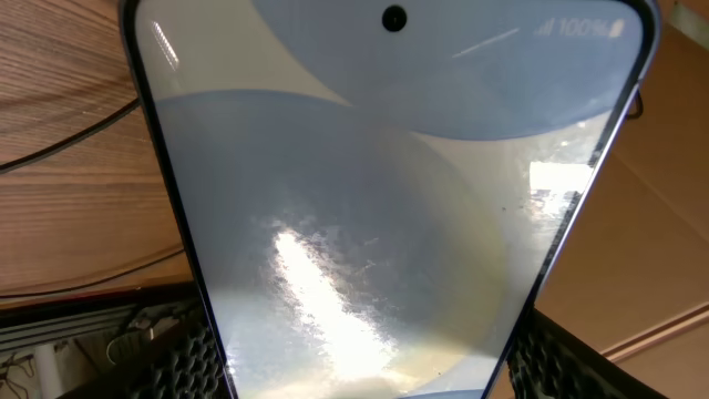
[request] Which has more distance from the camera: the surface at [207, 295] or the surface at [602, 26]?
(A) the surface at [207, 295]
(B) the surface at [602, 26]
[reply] A
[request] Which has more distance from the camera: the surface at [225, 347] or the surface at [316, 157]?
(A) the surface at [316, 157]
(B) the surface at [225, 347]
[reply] B
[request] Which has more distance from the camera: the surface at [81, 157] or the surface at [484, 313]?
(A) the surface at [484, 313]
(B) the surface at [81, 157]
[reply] B
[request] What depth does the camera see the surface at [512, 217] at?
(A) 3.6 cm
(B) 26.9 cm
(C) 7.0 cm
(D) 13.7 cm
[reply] C
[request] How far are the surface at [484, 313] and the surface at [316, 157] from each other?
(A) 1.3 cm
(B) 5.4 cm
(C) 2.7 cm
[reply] B
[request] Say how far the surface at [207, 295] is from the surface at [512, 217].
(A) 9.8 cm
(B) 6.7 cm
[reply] B
